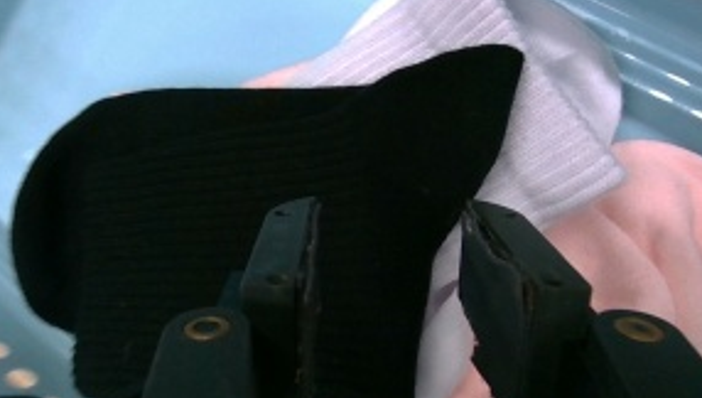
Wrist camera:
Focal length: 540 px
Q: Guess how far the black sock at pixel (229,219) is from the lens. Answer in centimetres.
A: 14.3 cm
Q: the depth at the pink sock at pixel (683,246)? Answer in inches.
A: 5.1 in
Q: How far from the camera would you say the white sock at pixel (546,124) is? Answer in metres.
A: 0.126 m
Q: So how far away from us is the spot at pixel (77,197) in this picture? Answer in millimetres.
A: 172 mm
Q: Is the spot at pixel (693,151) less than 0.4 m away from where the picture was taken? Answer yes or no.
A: yes
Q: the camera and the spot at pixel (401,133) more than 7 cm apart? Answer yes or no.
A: yes
